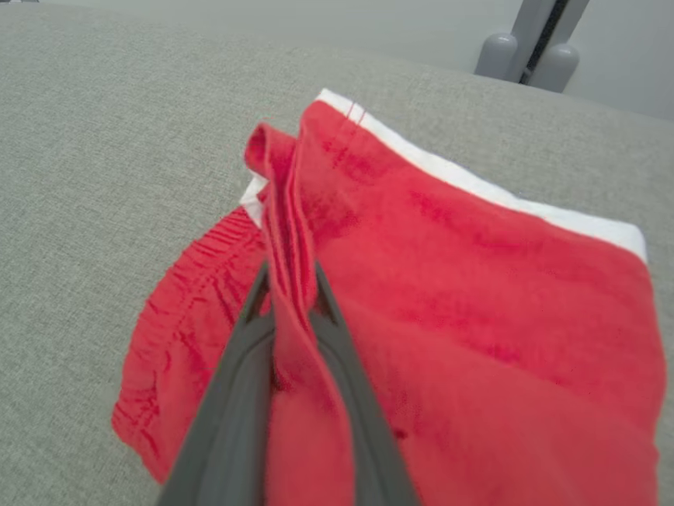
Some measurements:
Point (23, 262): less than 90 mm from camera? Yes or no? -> No
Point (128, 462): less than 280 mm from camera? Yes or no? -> Yes
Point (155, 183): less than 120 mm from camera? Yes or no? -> No
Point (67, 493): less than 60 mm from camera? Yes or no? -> No
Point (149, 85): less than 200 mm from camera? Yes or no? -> No
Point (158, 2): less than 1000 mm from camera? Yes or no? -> Yes
